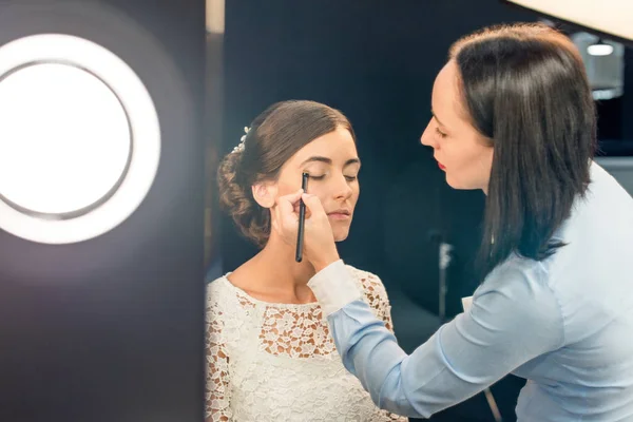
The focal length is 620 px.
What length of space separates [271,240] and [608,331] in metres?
0.52

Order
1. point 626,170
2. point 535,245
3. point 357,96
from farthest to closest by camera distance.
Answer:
point 626,170 → point 357,96 → point 535,245

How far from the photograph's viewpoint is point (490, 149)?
3.07 feet

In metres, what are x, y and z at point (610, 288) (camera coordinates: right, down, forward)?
(0.42, 0.11, 0.88)

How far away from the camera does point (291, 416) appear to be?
101cm

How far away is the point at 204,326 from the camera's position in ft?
3.11

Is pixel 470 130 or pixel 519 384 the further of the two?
pixel 519 384

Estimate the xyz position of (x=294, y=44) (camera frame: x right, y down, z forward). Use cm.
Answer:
(-4, -27, 101)

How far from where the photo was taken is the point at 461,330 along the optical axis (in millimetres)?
893

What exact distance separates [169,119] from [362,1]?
399 mm

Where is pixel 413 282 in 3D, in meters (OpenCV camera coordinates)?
(0.17, 0.13, 1.10)

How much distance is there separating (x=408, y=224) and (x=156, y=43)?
0.51m

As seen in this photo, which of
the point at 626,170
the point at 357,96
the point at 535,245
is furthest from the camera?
the point at 626,170

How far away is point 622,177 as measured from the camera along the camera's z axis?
124 centimetres

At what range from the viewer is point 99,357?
922 millimetres

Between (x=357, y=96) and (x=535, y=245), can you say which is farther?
(x=357, y=96)

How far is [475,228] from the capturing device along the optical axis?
113 centimetres

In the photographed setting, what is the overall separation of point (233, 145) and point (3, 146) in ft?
1.05

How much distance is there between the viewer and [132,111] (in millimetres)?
852

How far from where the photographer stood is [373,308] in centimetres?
107

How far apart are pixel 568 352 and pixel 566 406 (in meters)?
0.11

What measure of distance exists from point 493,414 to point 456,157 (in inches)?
19.4
